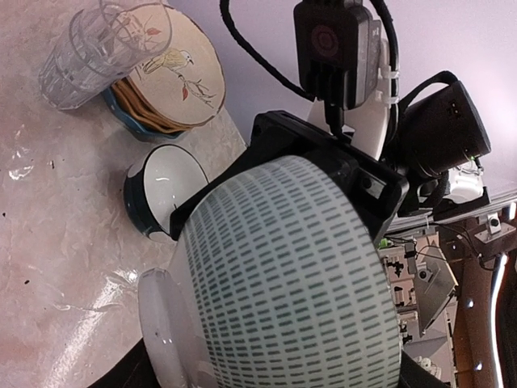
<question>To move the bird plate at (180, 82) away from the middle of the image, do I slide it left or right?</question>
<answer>left</answer>
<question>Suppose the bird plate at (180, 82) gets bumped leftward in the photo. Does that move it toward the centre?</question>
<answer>no</answer>
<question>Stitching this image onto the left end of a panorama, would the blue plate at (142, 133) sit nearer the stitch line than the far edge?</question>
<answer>no</answer>
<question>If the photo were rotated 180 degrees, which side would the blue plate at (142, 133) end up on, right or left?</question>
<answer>right</answer>
